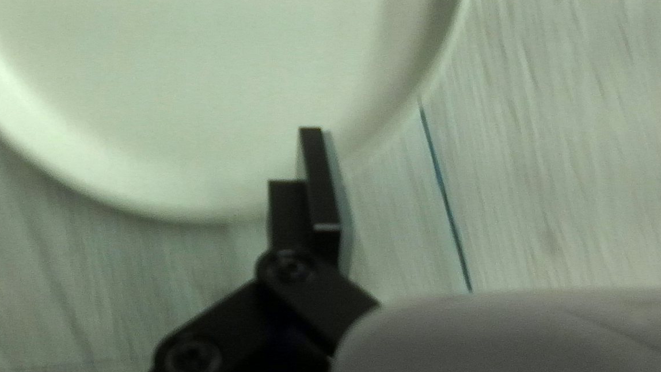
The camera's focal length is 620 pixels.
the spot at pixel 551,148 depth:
27.2 cm.
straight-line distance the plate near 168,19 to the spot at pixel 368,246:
14.3 cm.
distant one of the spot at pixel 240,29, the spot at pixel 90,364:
The spot at pixel 90,364.
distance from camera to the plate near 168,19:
26.9 cm.
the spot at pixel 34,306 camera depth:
37.1 cm.
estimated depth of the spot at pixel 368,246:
31.0 cm.
